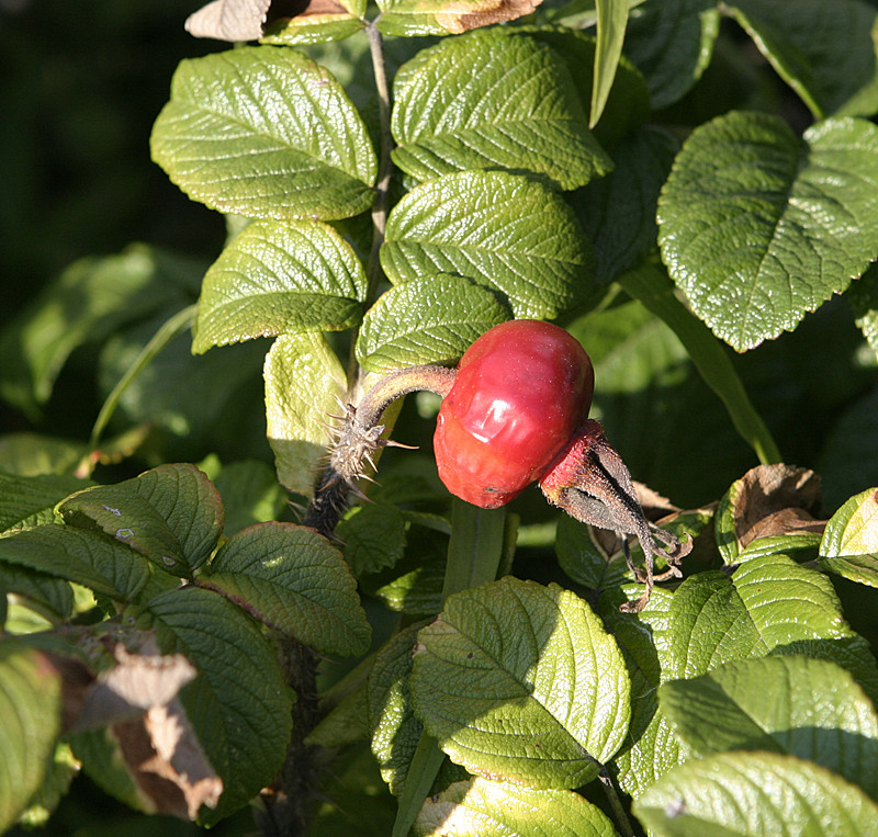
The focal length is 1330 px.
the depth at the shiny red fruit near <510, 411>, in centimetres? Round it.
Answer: 16 centimetres
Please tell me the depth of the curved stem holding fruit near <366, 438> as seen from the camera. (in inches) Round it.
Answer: 7 inches
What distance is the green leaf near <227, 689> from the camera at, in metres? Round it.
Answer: 0.16 metres
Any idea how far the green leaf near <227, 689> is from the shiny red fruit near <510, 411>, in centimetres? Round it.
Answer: 5 centimetres
